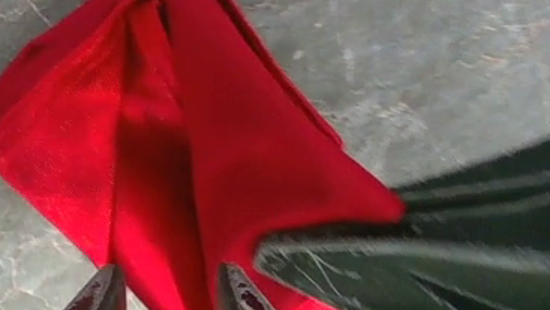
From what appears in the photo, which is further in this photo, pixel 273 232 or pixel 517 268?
pixel 273 232

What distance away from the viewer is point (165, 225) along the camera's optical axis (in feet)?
0.617

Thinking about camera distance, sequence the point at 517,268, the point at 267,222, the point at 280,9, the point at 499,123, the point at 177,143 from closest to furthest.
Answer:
1. the point at 517,268
2. the point at 267,222
3. the point at 177,143
4. the point at 280,9
5. the point at 499,123

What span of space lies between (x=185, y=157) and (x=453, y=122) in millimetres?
120

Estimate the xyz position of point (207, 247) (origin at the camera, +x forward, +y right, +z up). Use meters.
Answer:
(0.181, -0.019, -0.026)

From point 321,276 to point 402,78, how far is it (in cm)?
10.6

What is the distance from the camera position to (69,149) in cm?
16.9

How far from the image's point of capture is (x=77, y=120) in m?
0.168

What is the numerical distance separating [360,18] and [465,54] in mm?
49

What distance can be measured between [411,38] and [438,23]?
1.2 cm

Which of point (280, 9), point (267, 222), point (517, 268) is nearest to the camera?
point (517, 268)

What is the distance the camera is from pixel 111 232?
0.599ft

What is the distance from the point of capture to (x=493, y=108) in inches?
10.64

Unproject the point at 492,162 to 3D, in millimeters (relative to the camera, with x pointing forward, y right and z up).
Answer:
(149, 46, -2)

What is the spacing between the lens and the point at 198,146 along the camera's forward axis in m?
0.173

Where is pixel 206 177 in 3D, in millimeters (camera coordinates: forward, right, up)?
(173, -19, -6)

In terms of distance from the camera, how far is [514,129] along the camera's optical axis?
0.912ft

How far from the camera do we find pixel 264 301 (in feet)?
0.394

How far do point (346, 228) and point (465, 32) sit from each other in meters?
0.130

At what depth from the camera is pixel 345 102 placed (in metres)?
0.237

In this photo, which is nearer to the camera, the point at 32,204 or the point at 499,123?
the point at 32,204

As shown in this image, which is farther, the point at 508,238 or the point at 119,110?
the point at 119,110

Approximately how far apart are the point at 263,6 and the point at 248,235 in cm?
8.2
